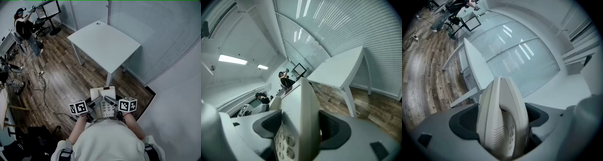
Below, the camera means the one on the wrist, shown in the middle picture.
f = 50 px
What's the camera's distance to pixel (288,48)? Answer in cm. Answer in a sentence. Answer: Looking through the camera, pixel (288,48) is about 231.9 cm away.
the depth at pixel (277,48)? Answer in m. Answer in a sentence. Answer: Along the camera's viewing axis, pixel (277,48) is 3.789 m out.
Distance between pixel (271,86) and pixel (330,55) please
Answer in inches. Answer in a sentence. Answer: The direct distance between pixel (271,86) and pixel (330,55) works out to 206.3 in.
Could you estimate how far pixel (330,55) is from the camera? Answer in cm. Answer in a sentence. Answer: From where the picture was taken, pixel (330,55) is about 91.0 cm away.
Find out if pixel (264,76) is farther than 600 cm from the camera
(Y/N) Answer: N.
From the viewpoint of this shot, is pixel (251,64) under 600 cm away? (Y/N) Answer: Y.
